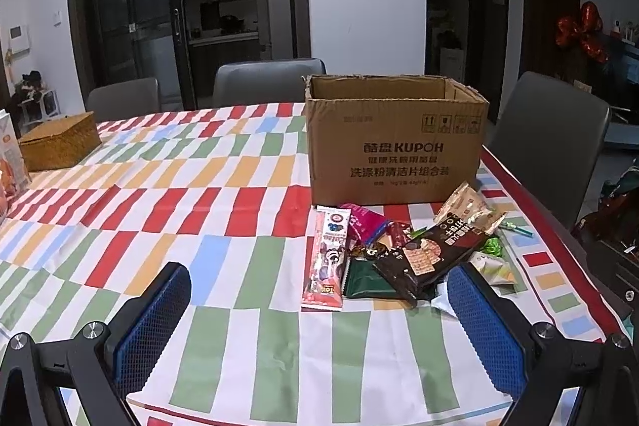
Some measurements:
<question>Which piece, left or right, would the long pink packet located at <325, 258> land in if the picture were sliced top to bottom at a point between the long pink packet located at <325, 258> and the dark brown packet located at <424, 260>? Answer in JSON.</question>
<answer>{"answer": "left"}</answer>
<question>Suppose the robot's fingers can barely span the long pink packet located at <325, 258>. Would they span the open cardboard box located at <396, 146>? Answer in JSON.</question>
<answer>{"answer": "no"}</answer>
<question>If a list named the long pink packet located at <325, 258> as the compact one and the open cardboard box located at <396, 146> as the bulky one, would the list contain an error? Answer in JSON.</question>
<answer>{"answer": "no"}</answer>
